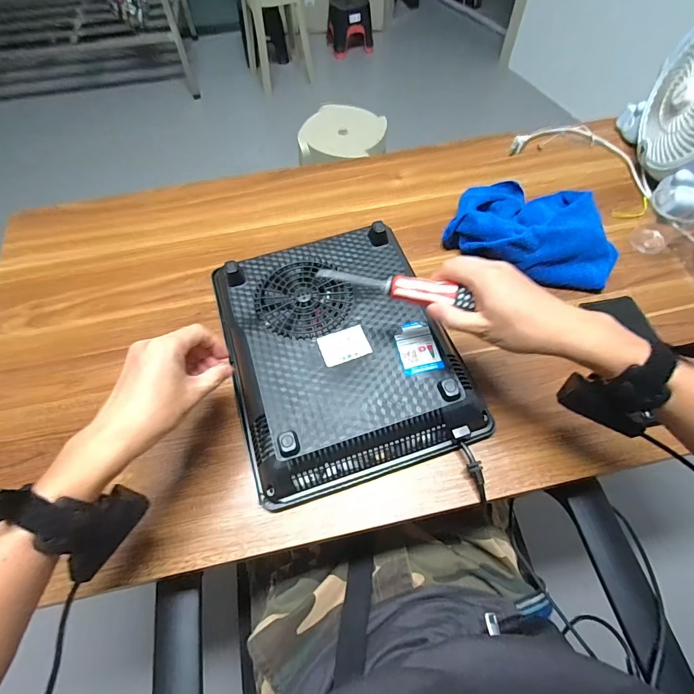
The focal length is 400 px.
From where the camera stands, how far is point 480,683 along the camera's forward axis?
14.31 inches

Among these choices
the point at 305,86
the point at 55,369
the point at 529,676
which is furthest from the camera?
the point at 305,86

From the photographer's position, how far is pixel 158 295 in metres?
0.589

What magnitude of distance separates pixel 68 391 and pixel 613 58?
2.210 meters

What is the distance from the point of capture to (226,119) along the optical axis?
2.118m

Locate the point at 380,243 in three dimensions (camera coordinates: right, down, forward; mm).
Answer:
(46, -143, 555)

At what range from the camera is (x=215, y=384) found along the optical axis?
0.386m

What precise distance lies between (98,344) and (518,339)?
523 mm

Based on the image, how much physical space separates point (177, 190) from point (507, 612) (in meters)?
0.789

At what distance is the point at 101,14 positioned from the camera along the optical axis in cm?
199.5

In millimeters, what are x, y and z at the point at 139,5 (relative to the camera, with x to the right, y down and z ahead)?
(-1022, -1683, 1974)

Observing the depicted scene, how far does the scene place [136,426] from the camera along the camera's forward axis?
32.0 cm

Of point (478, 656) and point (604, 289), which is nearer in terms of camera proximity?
point (478, 656)

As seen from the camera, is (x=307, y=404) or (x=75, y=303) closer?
(x=307, y=404)

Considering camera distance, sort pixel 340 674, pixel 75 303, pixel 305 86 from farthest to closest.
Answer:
pixel 305 86
pixel 75 303
pixel 340 674

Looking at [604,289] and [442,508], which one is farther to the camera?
[604,289]

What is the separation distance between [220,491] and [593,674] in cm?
40.9

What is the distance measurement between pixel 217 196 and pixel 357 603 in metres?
0.641

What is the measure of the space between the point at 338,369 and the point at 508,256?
28.7cm

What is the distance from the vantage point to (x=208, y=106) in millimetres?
2154

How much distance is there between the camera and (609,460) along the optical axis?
1.461ft

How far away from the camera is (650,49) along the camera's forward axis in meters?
1.447

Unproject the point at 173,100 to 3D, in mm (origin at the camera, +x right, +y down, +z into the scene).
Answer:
(-937, -1330, 2161)
